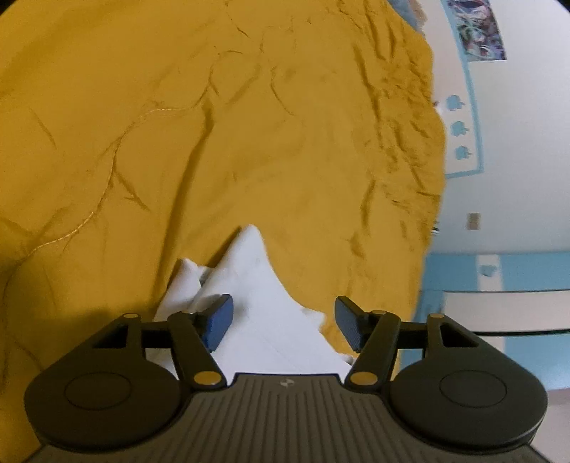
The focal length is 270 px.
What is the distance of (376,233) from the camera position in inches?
20.80

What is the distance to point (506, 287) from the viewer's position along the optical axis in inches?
55.18

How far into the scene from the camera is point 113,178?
116 millimetres

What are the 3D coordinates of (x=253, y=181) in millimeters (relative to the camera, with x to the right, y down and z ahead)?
(-28, -46, 215)

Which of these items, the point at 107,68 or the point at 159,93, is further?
the point at 159,93

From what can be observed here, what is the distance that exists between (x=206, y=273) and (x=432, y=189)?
4.305ft

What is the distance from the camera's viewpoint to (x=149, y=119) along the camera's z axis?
0.133 meters

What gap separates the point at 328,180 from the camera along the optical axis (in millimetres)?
355

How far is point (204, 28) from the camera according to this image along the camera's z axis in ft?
0.541

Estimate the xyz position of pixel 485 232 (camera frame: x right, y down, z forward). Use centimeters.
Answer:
(157.9, -3.8, 169.1)

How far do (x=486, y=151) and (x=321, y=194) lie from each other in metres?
1.740

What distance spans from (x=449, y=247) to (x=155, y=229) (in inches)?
90.56

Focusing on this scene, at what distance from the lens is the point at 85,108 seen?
0.097 m

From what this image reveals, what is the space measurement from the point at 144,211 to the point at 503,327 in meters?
1.919

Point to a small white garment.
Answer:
[257,313]

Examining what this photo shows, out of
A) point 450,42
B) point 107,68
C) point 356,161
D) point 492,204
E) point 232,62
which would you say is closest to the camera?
point 107,68

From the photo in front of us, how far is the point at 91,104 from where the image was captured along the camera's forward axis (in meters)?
0.099

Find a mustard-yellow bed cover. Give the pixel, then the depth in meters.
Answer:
(214, 125), 0.179 meters

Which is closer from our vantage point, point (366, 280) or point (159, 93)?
point (159, 93)
